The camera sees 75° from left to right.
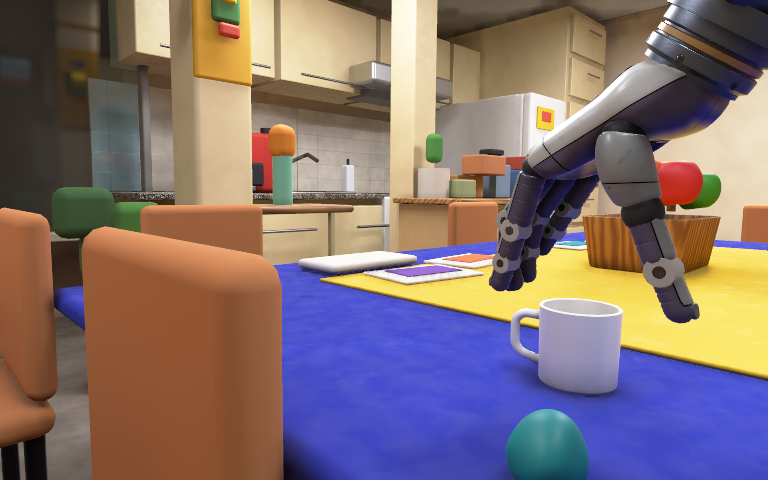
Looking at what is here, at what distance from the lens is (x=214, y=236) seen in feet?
5.804

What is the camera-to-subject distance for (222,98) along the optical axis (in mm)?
2751

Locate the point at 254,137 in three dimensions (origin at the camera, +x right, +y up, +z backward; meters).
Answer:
(-1.013, 0.802, -3.914)

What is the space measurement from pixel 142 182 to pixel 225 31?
68.49 inches

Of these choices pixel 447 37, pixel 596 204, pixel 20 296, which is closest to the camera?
pixel 20 296

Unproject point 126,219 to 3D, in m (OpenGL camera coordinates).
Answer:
(-1.259, 0.100, -2.447)

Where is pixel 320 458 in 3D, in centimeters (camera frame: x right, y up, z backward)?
(-5.3, -18.3, -41.9)

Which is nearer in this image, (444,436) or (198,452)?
(198,452)

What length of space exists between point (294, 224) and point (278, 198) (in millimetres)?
1430

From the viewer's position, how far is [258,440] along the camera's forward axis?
1.311 ft

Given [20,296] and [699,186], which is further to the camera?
[699,186]

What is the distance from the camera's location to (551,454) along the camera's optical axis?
346mm

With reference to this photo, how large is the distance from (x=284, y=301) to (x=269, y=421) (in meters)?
0.609

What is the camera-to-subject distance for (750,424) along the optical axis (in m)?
0.483

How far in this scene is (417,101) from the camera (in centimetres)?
374.8

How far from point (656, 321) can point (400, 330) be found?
43.4 cm

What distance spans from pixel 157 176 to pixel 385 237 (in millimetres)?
2018

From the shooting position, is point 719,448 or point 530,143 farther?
point 530,143

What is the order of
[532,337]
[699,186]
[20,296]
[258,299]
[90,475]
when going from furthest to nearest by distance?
1. [90,475]
2. [699,186]
3. [20,296]
4. [532,337]
5. [258,299]

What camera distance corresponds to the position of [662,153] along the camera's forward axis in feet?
18.534

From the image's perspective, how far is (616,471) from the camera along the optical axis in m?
0.399

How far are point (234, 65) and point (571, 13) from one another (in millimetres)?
4096

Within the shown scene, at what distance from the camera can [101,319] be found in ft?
2.016
